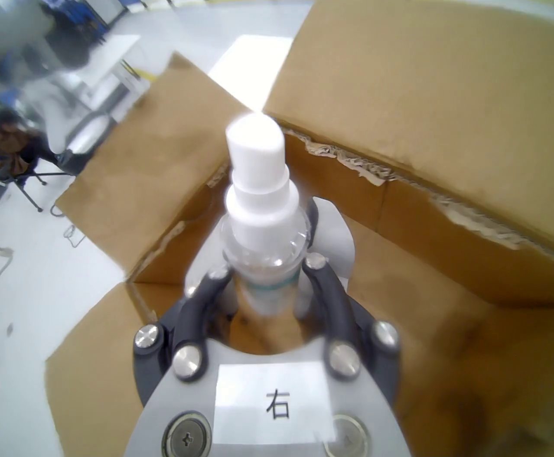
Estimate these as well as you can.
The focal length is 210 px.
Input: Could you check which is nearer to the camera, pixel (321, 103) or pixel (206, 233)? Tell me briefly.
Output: The closer one is pixel (321, 103).
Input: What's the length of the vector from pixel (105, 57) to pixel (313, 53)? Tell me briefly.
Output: ~243cm
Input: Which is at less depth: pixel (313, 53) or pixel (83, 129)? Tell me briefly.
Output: That would be pixel (313, 53).
